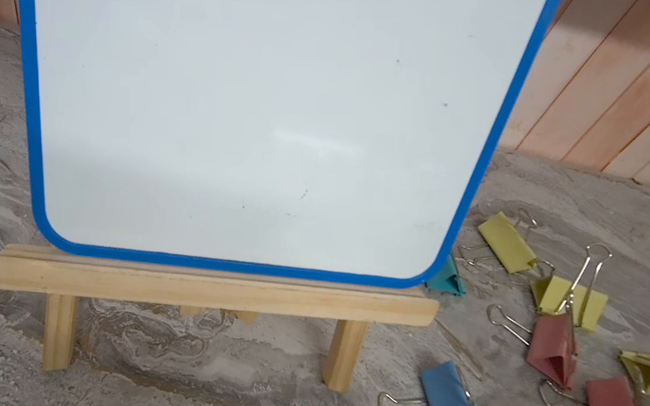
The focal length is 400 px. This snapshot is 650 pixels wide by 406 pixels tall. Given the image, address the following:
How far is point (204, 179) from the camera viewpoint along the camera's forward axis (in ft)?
0.57

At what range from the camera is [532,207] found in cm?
49.3

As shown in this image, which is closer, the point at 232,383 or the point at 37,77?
the point at 37,77

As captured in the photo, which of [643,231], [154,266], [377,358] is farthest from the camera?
[643,231]

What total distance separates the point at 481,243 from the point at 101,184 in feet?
1.17

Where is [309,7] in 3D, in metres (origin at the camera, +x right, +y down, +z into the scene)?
(-0.008, -0.071, 0.163)

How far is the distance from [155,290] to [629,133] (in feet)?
2.09

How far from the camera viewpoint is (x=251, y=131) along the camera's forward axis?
0.17m

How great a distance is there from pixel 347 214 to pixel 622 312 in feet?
1.16

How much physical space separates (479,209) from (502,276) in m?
0.08

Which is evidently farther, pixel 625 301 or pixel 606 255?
pixel 606 255

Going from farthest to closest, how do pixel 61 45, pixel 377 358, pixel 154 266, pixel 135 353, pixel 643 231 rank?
pixel 643 231, pixel 377 358, pixel 135 353, pixel 154 266, pixel 61 45

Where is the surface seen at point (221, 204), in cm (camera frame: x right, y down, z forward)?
(-4.9, 0.1, 18.0)

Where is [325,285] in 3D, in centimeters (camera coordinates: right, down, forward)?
(-0.1, 4.0, 20.7)

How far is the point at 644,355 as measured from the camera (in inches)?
15.46

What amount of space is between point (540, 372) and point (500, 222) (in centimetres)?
12.8

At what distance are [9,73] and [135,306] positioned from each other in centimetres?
27.6

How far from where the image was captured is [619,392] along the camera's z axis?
32.9 cm

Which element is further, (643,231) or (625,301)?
(643,231)

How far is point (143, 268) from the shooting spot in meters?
0.17

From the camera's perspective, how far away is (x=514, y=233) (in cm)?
40.9

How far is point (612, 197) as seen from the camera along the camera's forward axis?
572 mm

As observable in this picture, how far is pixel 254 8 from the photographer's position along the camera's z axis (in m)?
0.16
